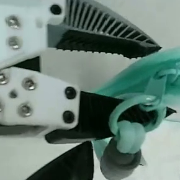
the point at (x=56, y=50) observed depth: 316 mm
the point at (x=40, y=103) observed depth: 130 mm
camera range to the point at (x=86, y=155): 128 mm
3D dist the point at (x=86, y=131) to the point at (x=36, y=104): 29 mm
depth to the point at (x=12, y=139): 287 mm
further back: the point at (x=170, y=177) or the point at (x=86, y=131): the point at (x=170, y=177)
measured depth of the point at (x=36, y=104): 129 mm
